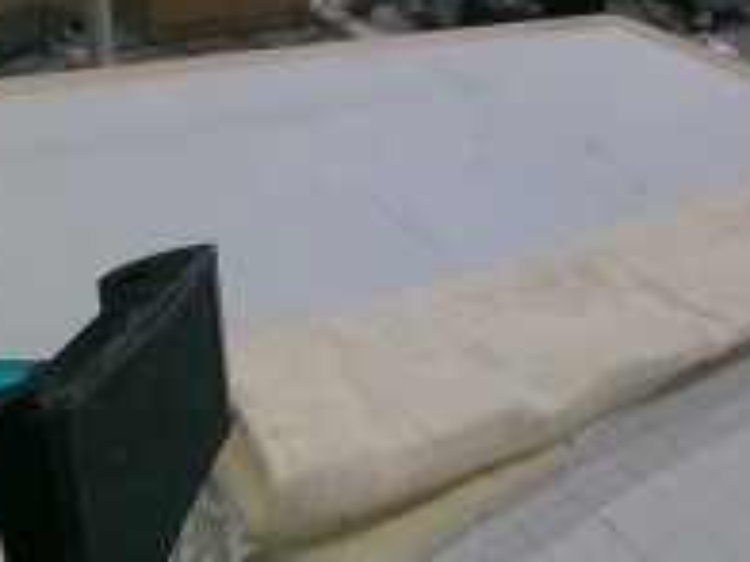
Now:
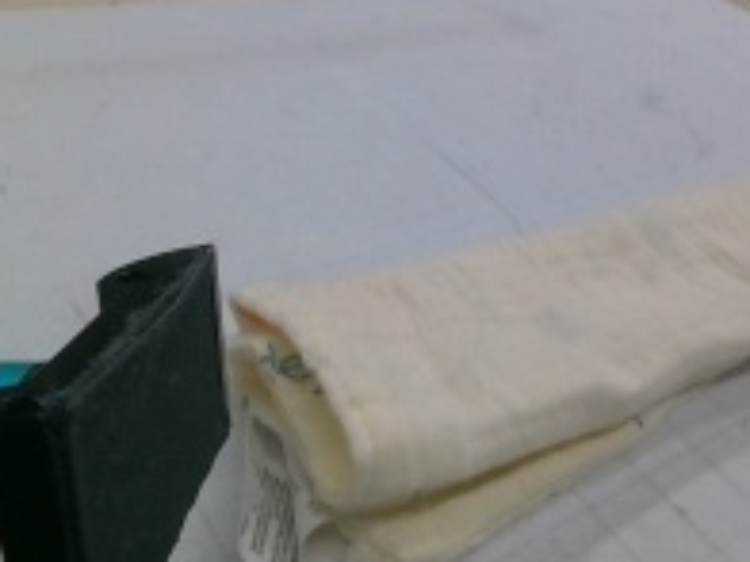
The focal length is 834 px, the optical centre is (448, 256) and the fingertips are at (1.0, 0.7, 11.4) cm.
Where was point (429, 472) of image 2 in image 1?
[349, 495]
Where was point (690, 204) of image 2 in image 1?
[619, 236]
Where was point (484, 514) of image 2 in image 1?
[412, 537]
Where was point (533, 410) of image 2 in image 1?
[452, 434]
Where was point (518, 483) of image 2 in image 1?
[446, 506]
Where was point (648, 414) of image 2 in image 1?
[576, 435]
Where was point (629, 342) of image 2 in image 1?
[551, 366]
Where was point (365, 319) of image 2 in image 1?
[293, 360]
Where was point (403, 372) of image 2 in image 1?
[327, 406]
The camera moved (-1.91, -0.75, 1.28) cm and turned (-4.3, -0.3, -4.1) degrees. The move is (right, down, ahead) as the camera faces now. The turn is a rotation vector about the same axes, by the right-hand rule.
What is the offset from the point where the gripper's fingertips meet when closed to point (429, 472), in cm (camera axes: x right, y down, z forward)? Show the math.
In image 1: (349, 495)
Lens distortion: small
Corrected for the turn = (349, 495) rotated by (4.3, 0.3, 4.1) degrees = (341, 421)
Parallax in x = 341 - 429 = -88 px
Pixels from centre = 341 - 448 = -107 px
Depth = (focal length * move right - pixels from centre * move ahead) / parallax = (834 * (-1.91) - (-107) * 1.28) / (-88) = (-1592.94 - (-136.96)) / (-88) = -1455.98 / (-88) = 16.5 cm
Right of the camera = (x - centre x) * depth / focal length = (429 - 448) * 16.5 / 834 = -0.4 cm
Down from the camera = (y - centre y) * depth / focal length = (472 - 256) * 16.5 / 834 = 4.3 cm
Offset = (right, down, depth) - fingertips = (-0.4, 4.3, 16.5) - (1.0, 0.7, 11.4) = (-1.4, 3.6, 5.1) cm
Is that point where the fingertips would close? no
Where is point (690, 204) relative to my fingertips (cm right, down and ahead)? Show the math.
In image 1: (619, 236)
Lens distortion: small
Corrected for the turn = (619, 236) rotated by (4.3, 0.3, 4.1) degrees = (628, 186)
Parallax in x = 628 - 690 = -62 px
Pixels from centre = 628 - 448 = 180 px
Depth = (focal length * move right - pixels from centre * move ahead) / parallax = (834 * (-1.91) - 180 * 1.28) / (-62) = (-1592.94 - 230.4) / (-62) = -1823.34 / (-62) = 29.4 cm
Right of the camera = (x - centre x) * depth / focal length = (690 - 448) * 29.4 / 834 = 8.5 cm
Down from the camera = (y - centre y) * depth / focal length = (204 - 256) * 29.4 / 834 = -1.8 cm
Offset = (right, down, depth) - fingertips = (8.5, -1.8, 29.4) - (1.0, 0.7, 11.4) = (7.5, -2.5, 18.0) cm
Is that point where the fingertips would close? no
